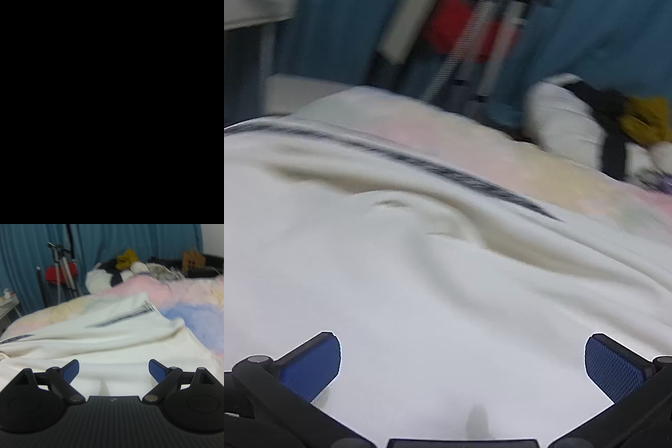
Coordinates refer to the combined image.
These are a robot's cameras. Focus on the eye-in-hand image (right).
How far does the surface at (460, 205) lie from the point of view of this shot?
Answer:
The camera sees the surface at (460, 205) at a depth of 15.5 inches.
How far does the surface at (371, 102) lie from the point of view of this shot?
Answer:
The camera sees the surface at (371, 102) at a depth of 25.3 inches.
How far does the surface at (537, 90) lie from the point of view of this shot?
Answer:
The camera sees the surface at (537, 90) at a depth of 55.5 inches.
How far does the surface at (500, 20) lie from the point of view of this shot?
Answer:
The camera sees the surface at (500, 20) at a depth of 54.2 inches.
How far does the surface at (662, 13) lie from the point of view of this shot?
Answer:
The camera sees the surface at (662, 13) at a depth of 52.8 inches.
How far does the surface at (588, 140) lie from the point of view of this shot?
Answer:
The camera sees the surface at (588, 140) at a depth of 48.1 inches.
